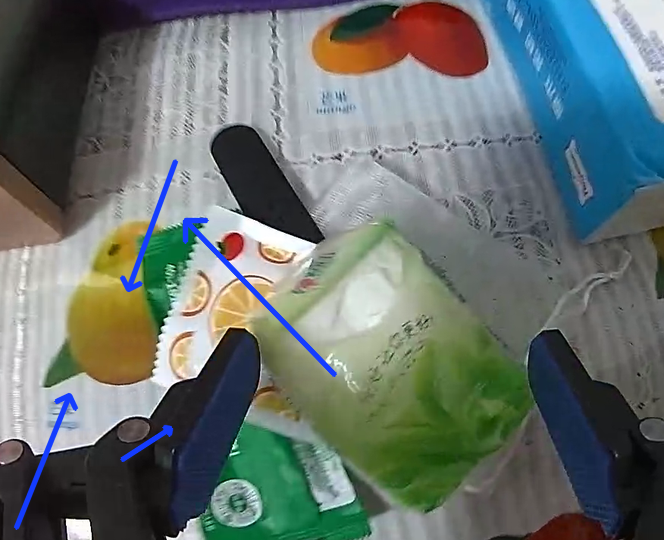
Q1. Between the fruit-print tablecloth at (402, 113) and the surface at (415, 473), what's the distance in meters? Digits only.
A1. 0.14

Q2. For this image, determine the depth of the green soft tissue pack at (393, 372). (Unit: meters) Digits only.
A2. 0.12

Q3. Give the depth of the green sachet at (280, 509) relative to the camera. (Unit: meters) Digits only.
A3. 0.14

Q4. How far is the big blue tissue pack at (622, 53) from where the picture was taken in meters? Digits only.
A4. 0.12

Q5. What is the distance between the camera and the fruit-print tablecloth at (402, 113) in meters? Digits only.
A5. 0.18

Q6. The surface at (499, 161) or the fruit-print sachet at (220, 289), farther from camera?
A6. surface at (499, 161)

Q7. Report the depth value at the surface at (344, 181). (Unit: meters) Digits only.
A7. 0.18

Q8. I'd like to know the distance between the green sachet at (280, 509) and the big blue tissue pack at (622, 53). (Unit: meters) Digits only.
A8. 0.19

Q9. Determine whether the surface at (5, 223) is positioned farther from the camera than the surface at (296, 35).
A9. No.

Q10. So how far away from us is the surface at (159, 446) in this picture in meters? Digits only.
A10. 0.08

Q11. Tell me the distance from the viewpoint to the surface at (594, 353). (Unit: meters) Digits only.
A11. 0.15

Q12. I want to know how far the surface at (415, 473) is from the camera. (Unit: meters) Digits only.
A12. 0.12

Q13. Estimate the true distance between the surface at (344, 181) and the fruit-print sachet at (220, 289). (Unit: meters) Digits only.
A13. 0.06

